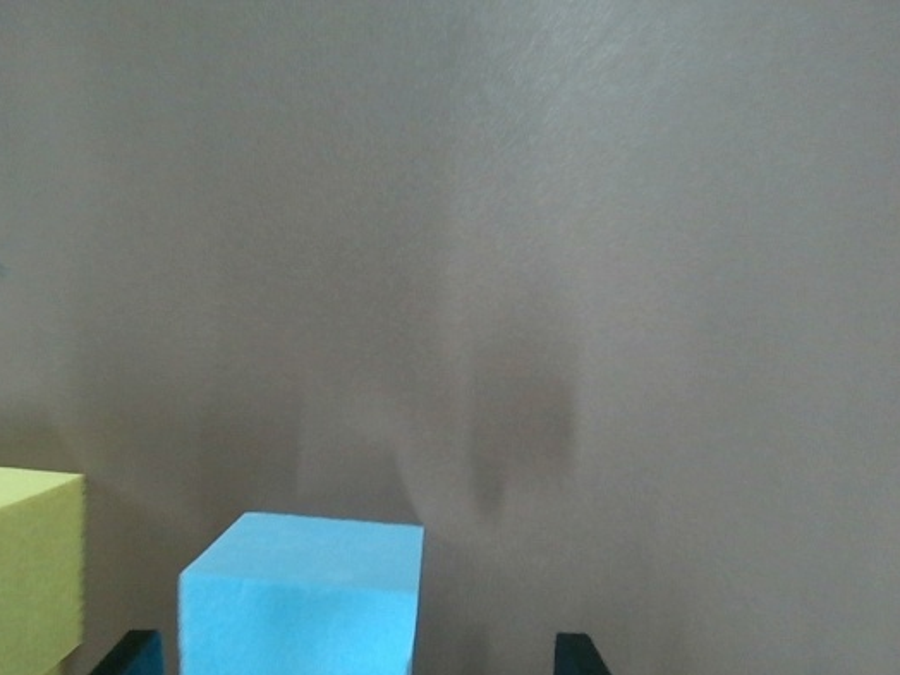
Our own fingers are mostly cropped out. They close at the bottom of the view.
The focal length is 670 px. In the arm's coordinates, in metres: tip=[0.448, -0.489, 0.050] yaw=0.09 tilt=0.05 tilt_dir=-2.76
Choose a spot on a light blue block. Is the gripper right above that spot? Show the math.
Light blue block: at (296, 660)
Going straight down, the gripper lands at: (358, 671)
Gap right in the picture ≈ -0.013 m
Gap up in the picture ≈ 0.006 m
Picture right, in the arm's axes = (cos(yaw), sin(yaw)) = (cos(0.09), sin(0.09)) = (0.996, 0.090)
Picture up, in the arm's axes = (-sin(yaw), cos(yaw)) = (-0.090, 0.996)
Move = gap right × picture right + gap up × picture up = -0.013 × (0.996, 0.090) + 0.006 × (-0.090, 0.996) = (-0.013, 0.005) m
New position = tip + move = (0.448, -0.489) + (-0.013, 0.005) = (0.435, -0.484) m
Length of the move = √((-0.013)² + 0.005²) = 0.014 m
Lined up (within 0.02 m)? 0.014 < 0.02, so yes
